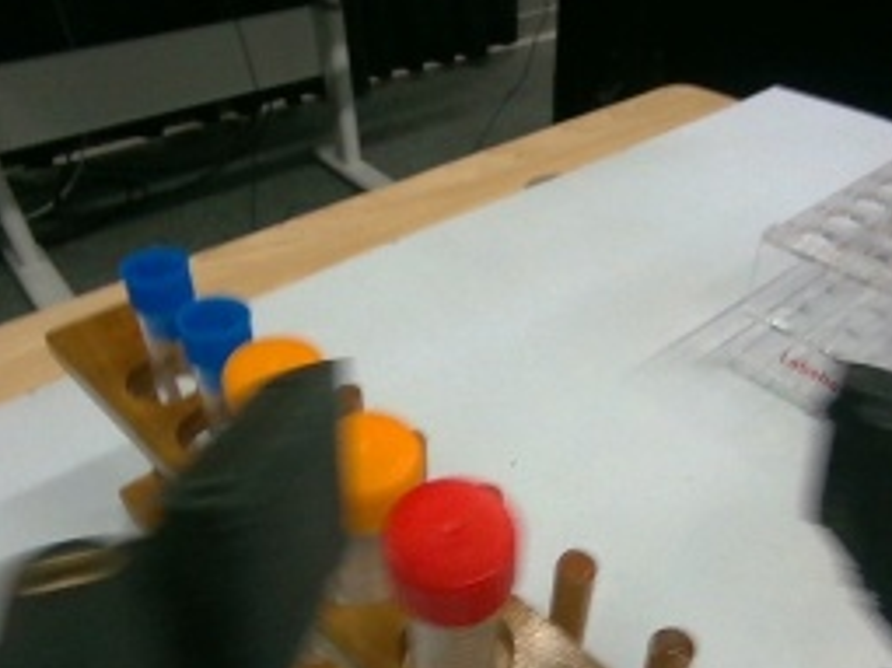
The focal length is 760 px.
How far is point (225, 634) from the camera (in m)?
0.067
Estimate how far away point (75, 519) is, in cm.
28.2
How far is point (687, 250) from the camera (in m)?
0.438
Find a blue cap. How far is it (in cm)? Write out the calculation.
Pixel: (211, 323)
Opposite edges: (213, 299), (213, 389)
Apparent size = 389 − 299 = 90 px
Real size ≈ 2.1 cm
Distance = focal length × real size ÷ apparent size = 760 × 2.1 ÷ 90 = 17.7 cm
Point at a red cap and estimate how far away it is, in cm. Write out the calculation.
Pixel: (449, 540)
Opposite edges: (449, 480), (449, 624)
Apparent size = 624 − 480 = 144 px
Real size ≈ 2.2 cm
Distance = focal length × real size ÷ apparent size = 760 × 2.2 ÷ 144 = 11.6 cm
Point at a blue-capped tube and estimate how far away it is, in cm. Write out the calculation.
Pixel: (155, 267)
Opposite edges: (148, 246), (185, 374)
Apparent size = √((185 − 148)² + (374 − 246)²) = 133 px
Real size ≈ 3.5 cm
Distance = focal length × real size ÷ apparent size = 760 × 3.5 ÷ 133 = 20.0 cm
